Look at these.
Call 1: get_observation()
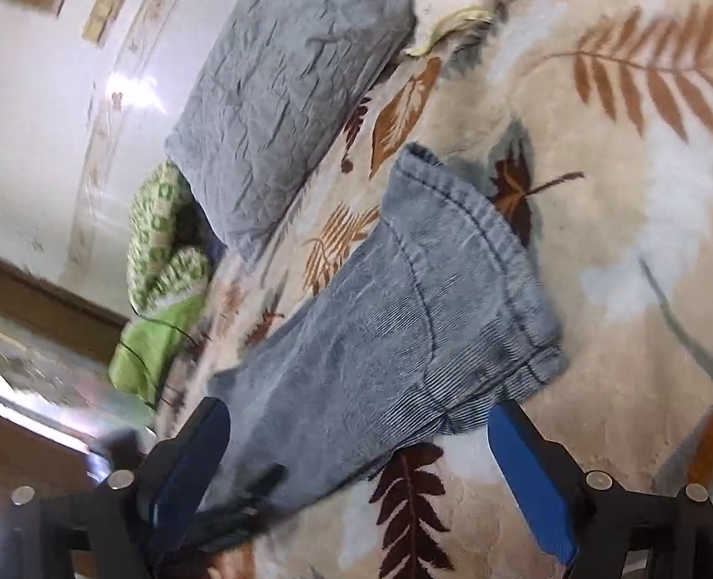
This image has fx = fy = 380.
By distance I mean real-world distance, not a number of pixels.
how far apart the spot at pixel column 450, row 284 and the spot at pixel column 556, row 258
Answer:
About 6 centimeters, straight-line.
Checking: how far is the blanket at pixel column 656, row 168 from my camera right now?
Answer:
13 centimeters.
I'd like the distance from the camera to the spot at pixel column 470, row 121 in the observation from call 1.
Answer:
It's 27 centimeters away.
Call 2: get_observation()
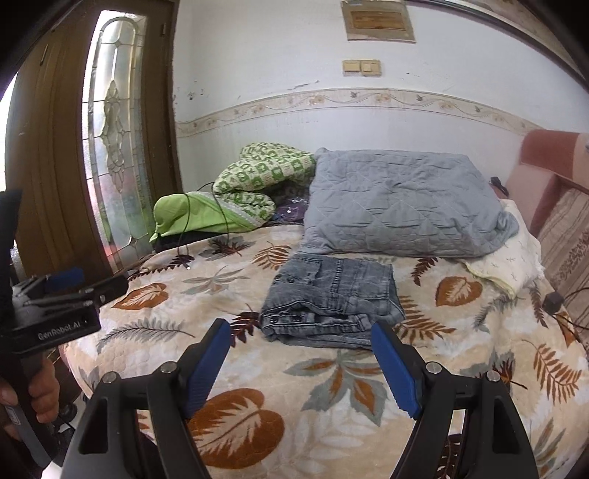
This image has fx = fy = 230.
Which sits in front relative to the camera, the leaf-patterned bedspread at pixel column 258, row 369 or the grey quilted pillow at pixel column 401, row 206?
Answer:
the leaf-patterned bedspread
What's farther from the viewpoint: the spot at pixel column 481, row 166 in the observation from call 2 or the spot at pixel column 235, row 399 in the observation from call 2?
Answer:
Probably the spot at pixel column 481, row 166 in the observation from call 2.
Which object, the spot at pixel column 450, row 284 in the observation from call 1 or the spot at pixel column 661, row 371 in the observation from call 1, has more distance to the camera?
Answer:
The spot at pixel column 450, row 284 in the observation from call 1 is deeper.
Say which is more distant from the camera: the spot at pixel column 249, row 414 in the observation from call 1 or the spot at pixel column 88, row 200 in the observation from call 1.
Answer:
The spot at pixel column 88, row 200 in the observation from call 1, by depth.
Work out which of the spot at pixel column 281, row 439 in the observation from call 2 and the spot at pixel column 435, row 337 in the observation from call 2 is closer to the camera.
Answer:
The spot at pixel column 281, row 439 in the observation from call 2 is the nearer one.
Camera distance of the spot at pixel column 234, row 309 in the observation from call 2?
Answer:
Close to 42 centimeters.
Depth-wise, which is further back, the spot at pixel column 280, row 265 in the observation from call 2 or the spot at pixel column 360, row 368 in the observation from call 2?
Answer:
That would be the spot at pixel column 280, row 265 in the observation from call 2.
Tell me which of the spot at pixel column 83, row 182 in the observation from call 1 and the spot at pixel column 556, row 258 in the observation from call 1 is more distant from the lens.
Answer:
I'd go with the spot at pixel column 83, row 182 in the observation from call 1.
